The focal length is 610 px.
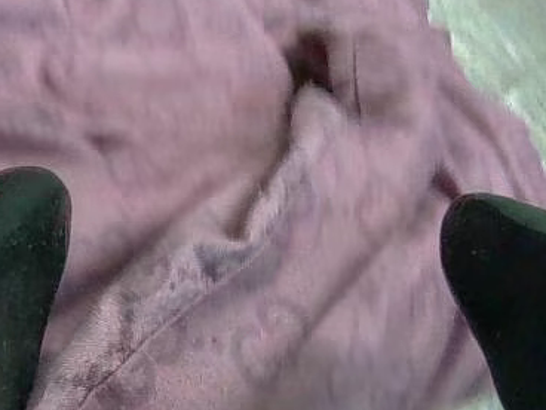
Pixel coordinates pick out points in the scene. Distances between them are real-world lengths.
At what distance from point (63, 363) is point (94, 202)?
6.2cm

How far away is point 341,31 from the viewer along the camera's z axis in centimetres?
25.5

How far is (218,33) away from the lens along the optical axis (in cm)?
25.3

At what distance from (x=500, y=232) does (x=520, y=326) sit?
0.044ft

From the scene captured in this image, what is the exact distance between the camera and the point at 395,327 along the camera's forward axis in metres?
0.157

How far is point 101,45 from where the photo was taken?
0.685 feet

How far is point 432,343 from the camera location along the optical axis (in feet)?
0.562

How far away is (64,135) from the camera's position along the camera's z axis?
161 mm

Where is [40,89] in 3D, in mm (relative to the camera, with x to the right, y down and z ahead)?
(-72, -35, 176)

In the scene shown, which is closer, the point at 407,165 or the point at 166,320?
the point at 166,320

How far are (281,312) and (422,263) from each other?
0.056m

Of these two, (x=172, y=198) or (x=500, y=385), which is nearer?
(x=500, y=385)

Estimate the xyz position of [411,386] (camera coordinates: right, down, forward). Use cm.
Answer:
(3.8, 5.0, 17.0)

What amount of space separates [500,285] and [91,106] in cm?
13.7

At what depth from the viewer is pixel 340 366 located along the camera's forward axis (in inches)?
5.58

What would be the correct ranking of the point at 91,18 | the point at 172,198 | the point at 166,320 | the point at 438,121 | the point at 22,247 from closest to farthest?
the point at 22,247, the point at 166,320, the point at 172,198, the point at 91,18, the point at 438,121

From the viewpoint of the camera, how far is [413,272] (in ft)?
0.543

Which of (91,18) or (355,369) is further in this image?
(91,18)

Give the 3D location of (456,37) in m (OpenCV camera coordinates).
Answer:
(0.181, -0.167, 0.600)

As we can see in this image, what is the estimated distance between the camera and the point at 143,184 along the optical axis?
17.0 cm

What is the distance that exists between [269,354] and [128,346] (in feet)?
0.105

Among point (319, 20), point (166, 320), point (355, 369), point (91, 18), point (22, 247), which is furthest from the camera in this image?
point (319, 20)

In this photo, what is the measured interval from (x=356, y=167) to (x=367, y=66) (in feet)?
0.247
